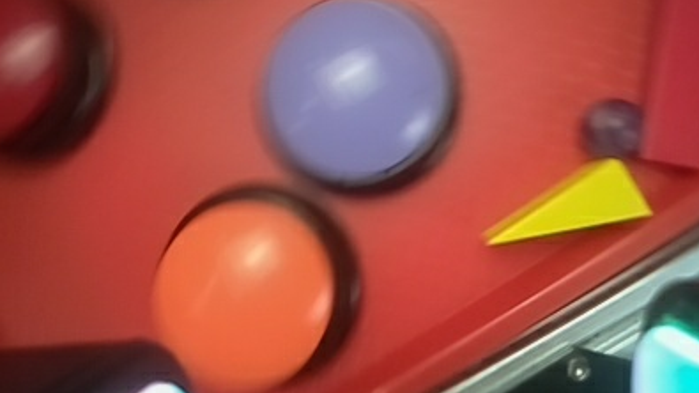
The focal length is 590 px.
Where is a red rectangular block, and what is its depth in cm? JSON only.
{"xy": [689, 62], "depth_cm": 25.0}
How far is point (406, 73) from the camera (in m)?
0.234
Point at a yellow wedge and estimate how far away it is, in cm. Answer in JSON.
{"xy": [572, 208], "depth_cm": 23.1}
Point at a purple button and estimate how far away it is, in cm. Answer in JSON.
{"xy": [360, 87], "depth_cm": 23.3}
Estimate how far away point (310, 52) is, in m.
0.235
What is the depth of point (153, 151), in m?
0.264
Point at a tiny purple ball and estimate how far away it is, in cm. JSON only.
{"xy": [609, 124], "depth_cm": 24.0}
